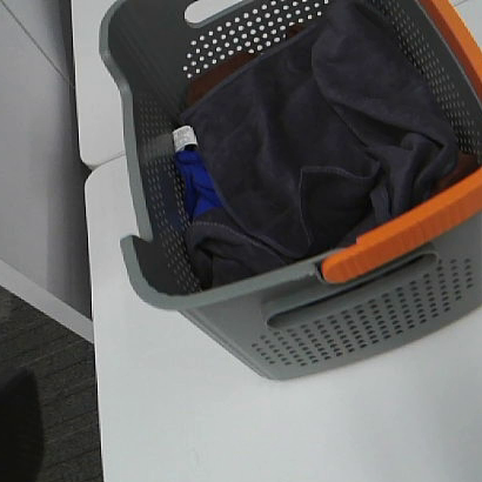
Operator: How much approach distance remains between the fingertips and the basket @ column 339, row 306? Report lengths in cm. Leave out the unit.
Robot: 25.0
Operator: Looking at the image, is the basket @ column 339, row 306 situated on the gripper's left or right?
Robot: right
